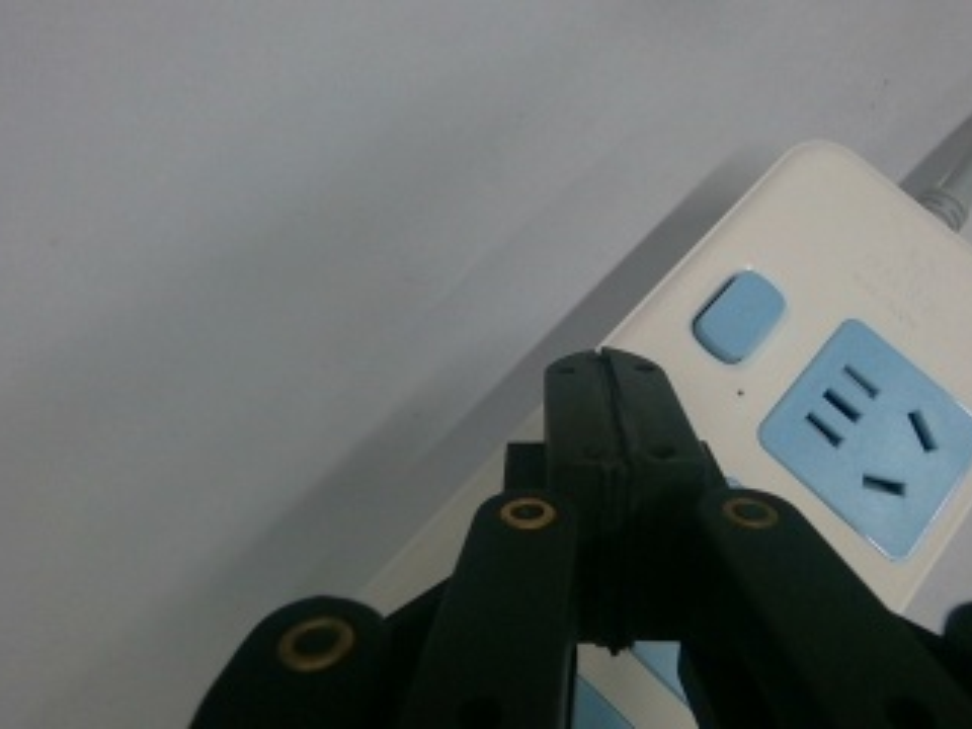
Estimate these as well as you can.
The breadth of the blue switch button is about 1.2 cm.
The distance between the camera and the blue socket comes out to 12.0 cm.
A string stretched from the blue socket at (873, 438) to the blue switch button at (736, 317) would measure 3.3 cm.
